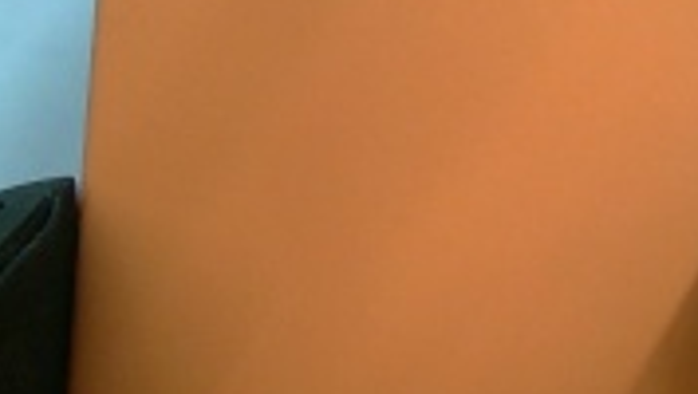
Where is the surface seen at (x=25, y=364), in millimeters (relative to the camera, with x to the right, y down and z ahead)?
(-31, 16, 81)

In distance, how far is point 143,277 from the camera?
0.091m

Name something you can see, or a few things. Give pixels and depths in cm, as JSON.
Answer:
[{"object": "matte orange silicone phone case", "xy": [412, 151], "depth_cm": 9.2}]

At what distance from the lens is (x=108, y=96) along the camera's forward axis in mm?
94

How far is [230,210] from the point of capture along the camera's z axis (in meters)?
0.092

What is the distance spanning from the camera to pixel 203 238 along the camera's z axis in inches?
3.60

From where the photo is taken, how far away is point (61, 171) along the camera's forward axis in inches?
8.72

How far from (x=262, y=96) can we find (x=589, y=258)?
0.129 ft

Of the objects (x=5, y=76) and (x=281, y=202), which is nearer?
(x=281, y=202)

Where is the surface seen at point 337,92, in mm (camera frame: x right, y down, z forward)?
(-1, -11, 94)

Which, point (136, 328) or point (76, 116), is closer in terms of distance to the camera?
point (136, 328)

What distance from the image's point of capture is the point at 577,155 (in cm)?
9.2

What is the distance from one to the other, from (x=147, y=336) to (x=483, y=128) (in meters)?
0.042

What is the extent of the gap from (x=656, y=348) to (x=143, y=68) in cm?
6.3

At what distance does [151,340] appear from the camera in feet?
0.294

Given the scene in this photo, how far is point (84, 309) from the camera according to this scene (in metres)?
0.091

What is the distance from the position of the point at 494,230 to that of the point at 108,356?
0.043 meters
